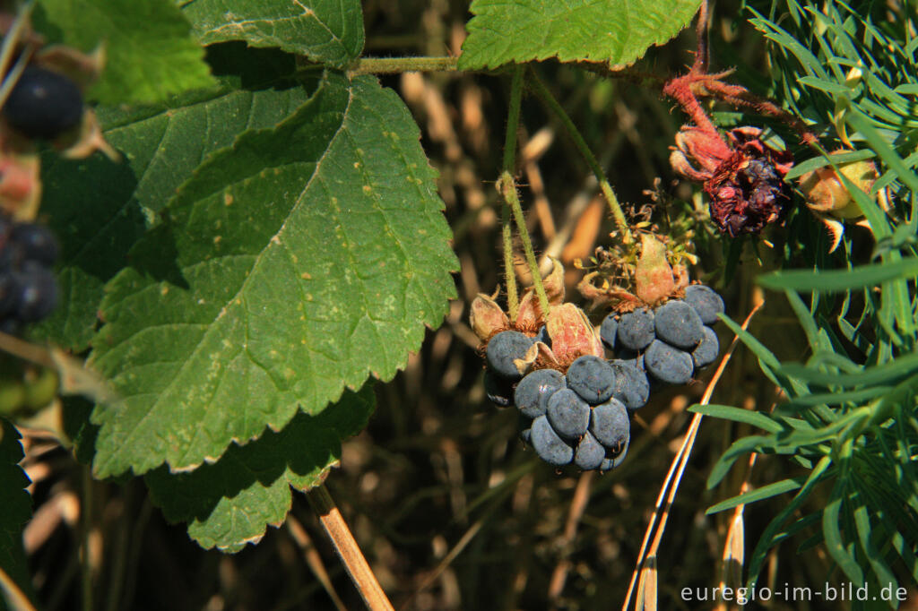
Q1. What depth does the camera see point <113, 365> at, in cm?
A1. 11 cm

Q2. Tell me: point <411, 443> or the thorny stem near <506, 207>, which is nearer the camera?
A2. The thorny stem near <506, 207>

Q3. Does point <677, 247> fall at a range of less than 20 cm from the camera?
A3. Yes

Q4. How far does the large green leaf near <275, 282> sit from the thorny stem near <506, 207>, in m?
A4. 0.03 m

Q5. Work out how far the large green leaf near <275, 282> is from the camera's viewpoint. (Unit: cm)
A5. 12 cm

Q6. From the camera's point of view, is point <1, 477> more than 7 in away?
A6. No

